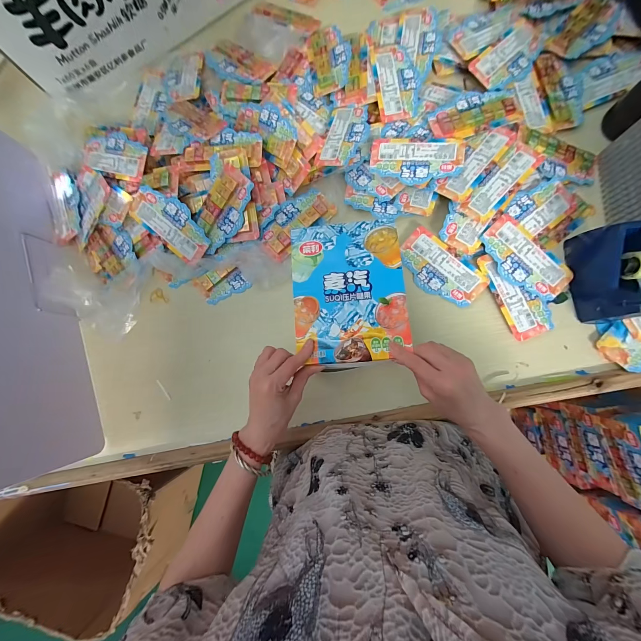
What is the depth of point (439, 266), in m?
0.45
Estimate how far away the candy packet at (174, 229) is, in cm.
47.7
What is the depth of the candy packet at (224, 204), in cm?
46.7
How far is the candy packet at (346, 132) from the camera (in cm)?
47.6
